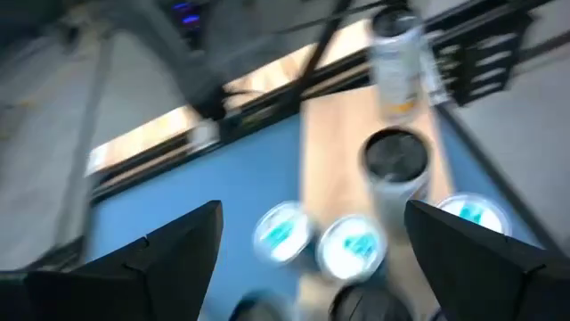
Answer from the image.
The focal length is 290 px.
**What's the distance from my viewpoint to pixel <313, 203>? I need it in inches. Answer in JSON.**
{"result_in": 16.5}

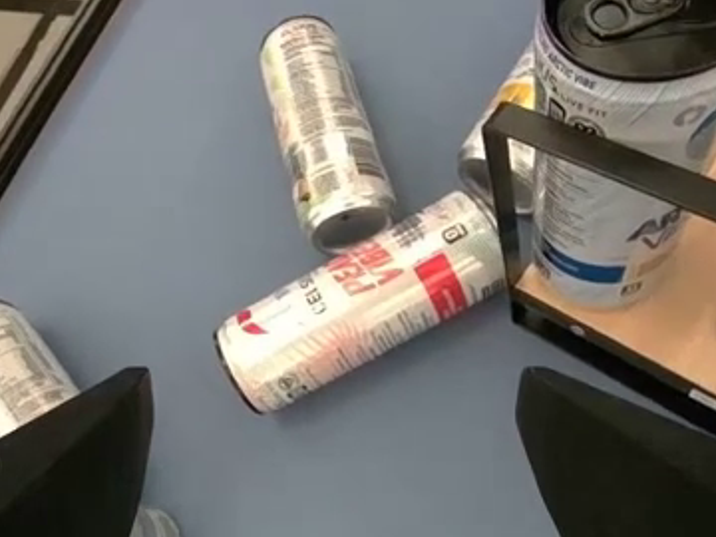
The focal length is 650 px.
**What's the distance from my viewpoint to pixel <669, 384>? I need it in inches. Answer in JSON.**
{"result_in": 11.9}

